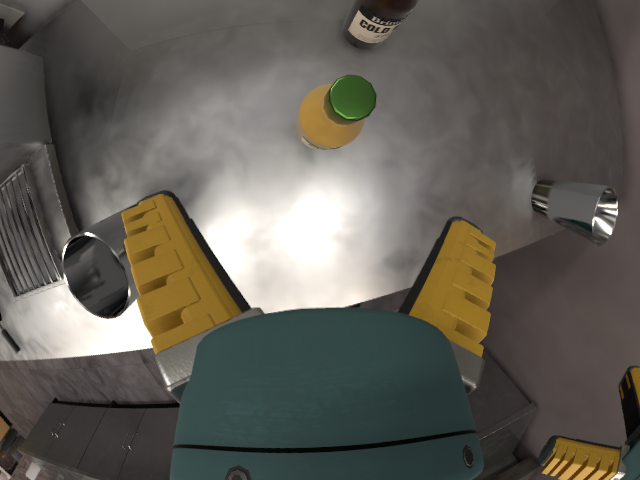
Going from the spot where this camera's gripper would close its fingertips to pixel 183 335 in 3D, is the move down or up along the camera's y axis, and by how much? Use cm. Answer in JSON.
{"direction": "down", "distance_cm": 2.5}

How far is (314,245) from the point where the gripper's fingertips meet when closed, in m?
0.269

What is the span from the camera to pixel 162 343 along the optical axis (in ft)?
0.171

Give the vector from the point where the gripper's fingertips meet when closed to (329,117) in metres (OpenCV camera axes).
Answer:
(0.008, -0.075, 0.052)

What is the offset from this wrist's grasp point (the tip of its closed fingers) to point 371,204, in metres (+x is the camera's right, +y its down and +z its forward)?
(0.073, -0.045, 0.259)

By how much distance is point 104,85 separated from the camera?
279mm

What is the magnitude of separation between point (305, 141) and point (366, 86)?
0.456ft

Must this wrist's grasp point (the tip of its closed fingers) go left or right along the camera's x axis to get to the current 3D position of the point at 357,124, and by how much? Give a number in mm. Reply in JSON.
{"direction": "right", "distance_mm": 32}

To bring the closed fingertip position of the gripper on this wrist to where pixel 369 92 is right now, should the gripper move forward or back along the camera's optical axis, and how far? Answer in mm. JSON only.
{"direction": "forward", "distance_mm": 27}

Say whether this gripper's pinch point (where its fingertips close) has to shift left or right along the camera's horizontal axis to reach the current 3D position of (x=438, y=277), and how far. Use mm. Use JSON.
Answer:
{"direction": "right", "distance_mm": 39}

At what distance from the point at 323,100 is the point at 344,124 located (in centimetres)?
2.9

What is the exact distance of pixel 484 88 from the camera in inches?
13.30

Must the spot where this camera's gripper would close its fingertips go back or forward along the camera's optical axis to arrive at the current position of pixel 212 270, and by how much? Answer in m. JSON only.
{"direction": "back", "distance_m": 0.044}

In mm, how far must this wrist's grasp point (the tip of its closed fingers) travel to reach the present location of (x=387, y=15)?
241

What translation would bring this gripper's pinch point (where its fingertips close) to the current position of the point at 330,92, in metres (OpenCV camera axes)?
(0.008, -0.079, 0.025)

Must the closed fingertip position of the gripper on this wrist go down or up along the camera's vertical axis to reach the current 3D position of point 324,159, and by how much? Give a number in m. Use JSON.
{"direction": "up", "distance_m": 0.100}

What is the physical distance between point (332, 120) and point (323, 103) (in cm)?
1.7

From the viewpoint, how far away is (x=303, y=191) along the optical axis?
363 mm

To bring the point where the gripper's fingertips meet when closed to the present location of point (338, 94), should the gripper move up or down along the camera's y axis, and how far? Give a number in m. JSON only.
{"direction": "up", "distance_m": 0.078}

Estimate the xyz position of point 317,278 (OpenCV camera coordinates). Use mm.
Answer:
(-4, 56, 403)
